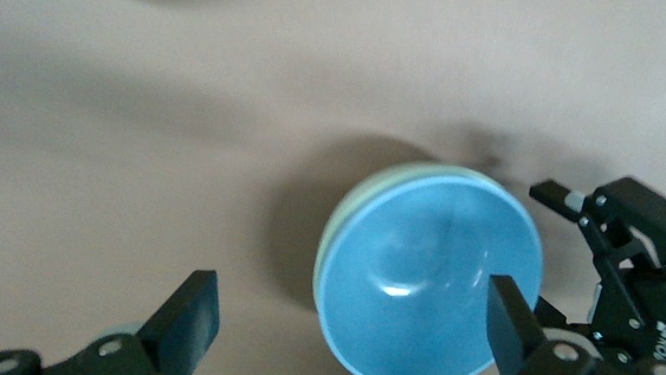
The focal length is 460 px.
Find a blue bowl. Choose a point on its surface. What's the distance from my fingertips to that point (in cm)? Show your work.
Where the fingertips would meet: at (353, 299), depth ≈ 16.4 cm
Blue bowl: at (414, 244), depth ≈ 31.1 cm
Forward = object depth - fingertip depth = 31.1 - 16.4 = 14.7 cm
Right of the fingertips ≈ 3.2 cm
Down from the fingertips ≈ 1.8 cm
Straight-line distance = sqrt(forward^2 + right^2 + down^2) = sqrt(14.7^2 + 3.2^2 + 1.8^2) = 15.2 cm
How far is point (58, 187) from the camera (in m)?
0.260
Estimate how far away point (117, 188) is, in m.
0.268
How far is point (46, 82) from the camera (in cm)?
24.5
